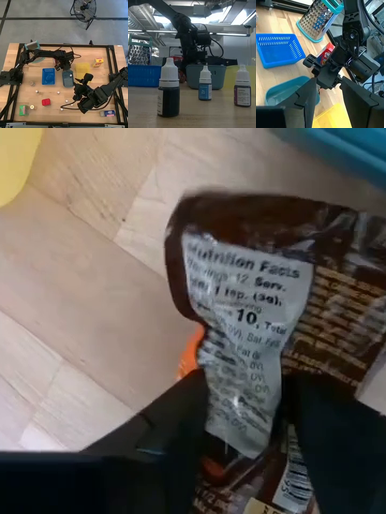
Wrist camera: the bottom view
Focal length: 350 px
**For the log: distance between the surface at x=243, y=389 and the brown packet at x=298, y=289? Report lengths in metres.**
0.028

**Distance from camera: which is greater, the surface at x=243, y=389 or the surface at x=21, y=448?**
surface at x=21, y=448

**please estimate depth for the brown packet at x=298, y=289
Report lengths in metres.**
0.076

